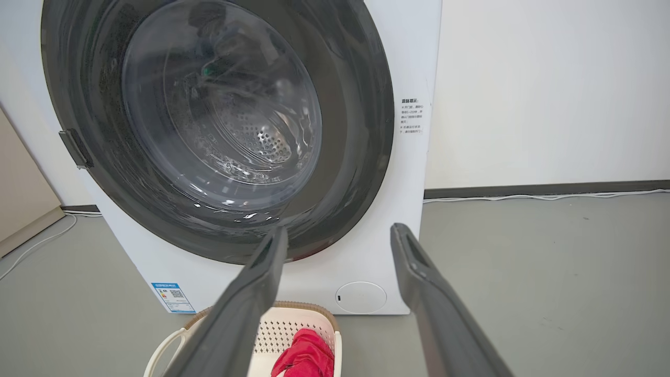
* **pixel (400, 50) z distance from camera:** 0.294 metres
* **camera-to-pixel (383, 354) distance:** 0.512 metres
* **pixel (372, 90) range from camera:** 0.283 metres
